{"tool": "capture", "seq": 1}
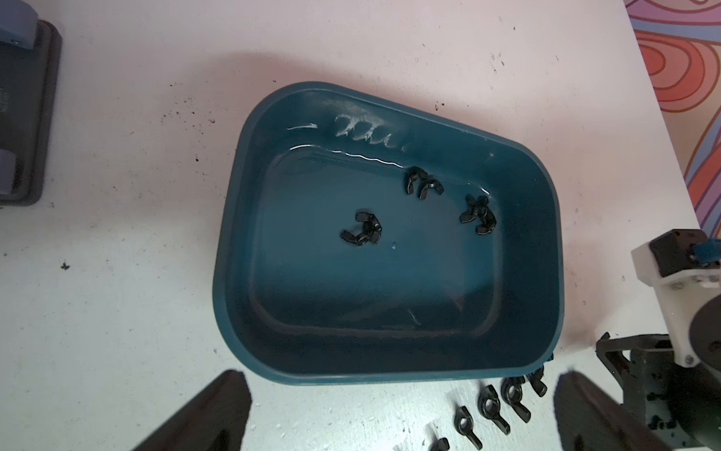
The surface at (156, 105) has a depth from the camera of 23.6 cm.
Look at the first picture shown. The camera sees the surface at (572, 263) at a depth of 33.4 cm.
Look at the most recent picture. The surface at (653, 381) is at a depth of 22.5 cm.
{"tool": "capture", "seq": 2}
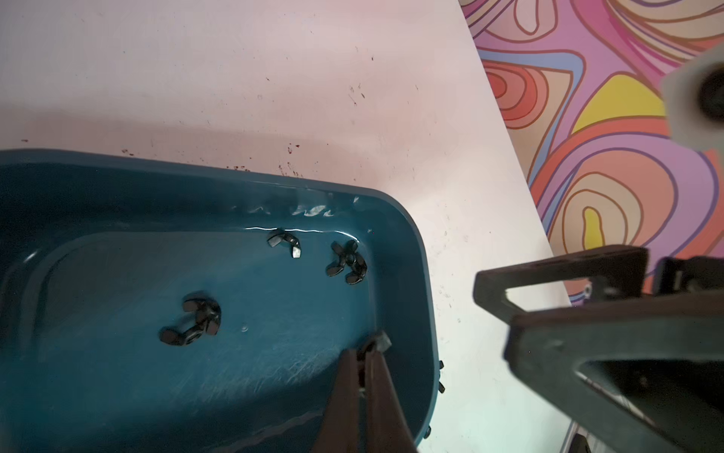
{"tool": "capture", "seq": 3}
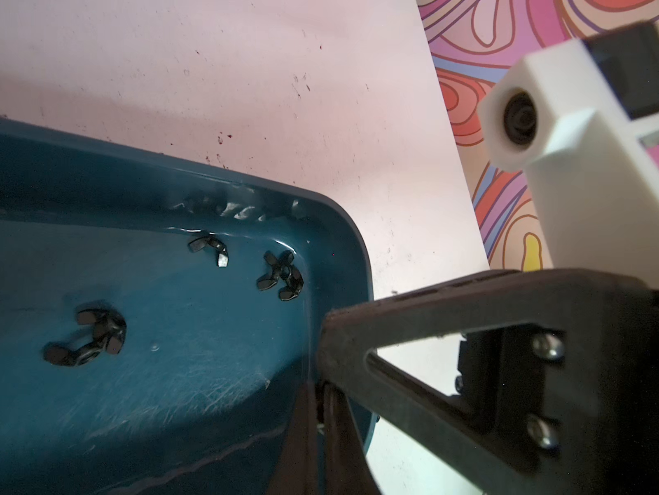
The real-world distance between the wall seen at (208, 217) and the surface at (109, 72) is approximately 10.0 cm.
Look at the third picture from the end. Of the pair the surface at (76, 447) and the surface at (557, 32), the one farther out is the surface at (557, 32).
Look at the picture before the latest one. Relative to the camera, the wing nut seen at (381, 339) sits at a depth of 22.1 cm.
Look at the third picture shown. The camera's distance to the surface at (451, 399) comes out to 9.6 cm.
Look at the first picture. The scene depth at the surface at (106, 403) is 20.9 cm.
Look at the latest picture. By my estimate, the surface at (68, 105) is 14.9 cm from the camera.
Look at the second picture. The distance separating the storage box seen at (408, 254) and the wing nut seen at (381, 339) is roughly 7.6 cm.
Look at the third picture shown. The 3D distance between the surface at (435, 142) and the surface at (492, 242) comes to 24.5 cm.
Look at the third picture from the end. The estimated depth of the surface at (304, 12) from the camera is 28.0 cm.
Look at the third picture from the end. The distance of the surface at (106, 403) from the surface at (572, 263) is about 40.1 cm.
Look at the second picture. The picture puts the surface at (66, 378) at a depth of 13.0 cm.
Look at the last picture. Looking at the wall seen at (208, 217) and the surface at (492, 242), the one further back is the surface at (492, 242).
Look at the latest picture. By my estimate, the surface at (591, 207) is 10.5 cm from the camera.
